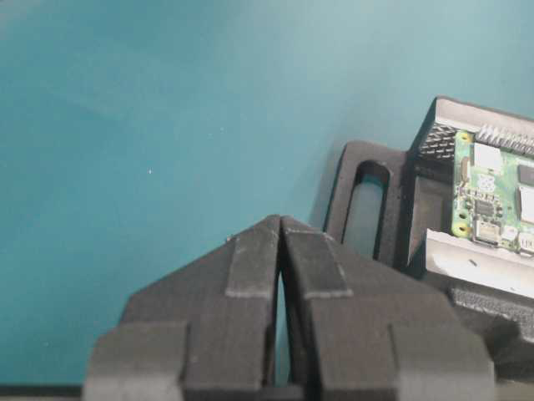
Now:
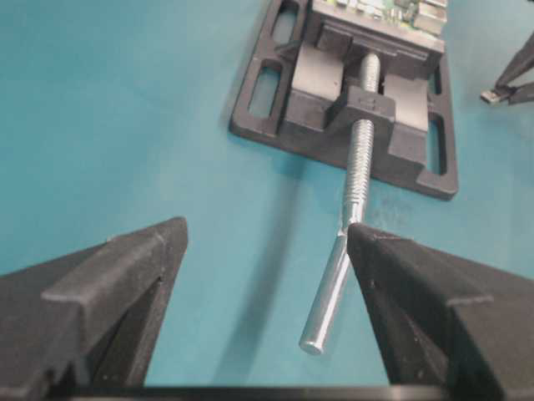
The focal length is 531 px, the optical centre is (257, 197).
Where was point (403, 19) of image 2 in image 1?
out of view
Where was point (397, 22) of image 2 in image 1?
out of view
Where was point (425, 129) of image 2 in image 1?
out of view
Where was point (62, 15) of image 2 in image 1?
out of view
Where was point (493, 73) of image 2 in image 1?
out of view
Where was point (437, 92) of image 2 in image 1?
out of view
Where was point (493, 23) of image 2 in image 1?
out of view
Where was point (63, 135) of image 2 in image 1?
out of view
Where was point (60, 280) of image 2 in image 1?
on the gripper
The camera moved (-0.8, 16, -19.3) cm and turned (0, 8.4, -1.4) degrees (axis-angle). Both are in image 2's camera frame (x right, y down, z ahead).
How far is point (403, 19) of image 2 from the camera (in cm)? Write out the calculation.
Same point in image 1: out of view, so can't triangulate
Depth by eye ≈ 40.4 cm
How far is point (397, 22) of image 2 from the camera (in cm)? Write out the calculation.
Same point in image 1: out of view, so can't triangulate
Depth by eye ≈ 39.9 cm
